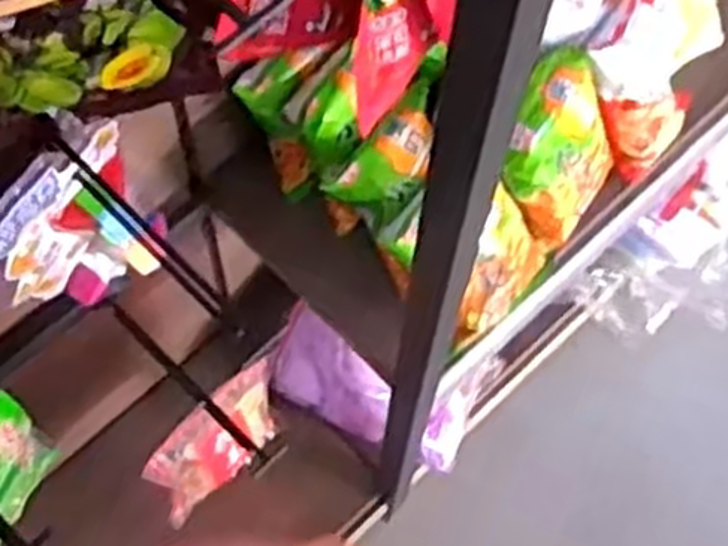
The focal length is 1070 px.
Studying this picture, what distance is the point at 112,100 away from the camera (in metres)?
0.658

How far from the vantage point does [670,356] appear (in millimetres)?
1404

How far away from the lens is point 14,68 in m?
0.597

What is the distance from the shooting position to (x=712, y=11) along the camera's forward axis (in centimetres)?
109.9

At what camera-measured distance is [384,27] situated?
60.6cm

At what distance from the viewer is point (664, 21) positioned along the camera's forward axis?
996 millimetres

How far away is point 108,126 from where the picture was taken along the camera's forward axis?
2.471 feet

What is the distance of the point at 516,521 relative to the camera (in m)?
1.396

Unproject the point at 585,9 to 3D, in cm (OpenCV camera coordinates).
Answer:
(19.6, -23.4, 96.7)

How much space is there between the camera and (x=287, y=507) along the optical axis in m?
1.292
